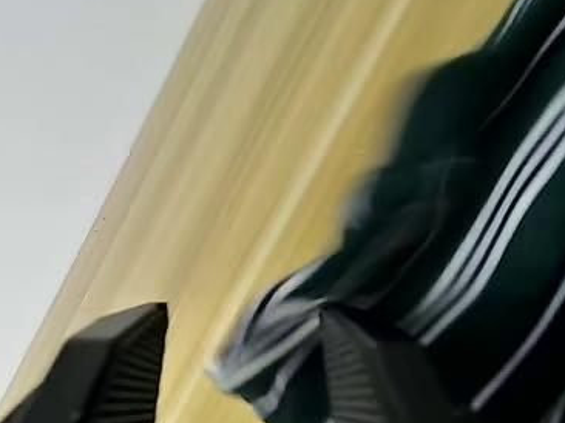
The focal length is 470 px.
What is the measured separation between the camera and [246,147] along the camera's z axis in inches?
11.70

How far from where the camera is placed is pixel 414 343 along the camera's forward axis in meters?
0.075

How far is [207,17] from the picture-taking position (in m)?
0.458

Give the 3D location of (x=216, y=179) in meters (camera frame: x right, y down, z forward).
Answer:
(-0.044, -0.021, 0.312)

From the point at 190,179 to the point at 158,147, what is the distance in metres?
0.104

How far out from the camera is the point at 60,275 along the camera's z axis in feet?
1.517

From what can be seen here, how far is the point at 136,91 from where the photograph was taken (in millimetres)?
457

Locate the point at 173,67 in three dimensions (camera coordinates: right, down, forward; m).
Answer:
(-0.109, -0.142, 0.472)

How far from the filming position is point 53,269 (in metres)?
0.457

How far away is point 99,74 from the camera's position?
43.9cm

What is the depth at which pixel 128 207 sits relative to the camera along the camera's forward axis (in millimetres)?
443

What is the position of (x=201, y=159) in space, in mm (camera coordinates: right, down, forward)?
(-62, -39, 355)

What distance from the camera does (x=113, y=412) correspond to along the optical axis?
62 millimetres
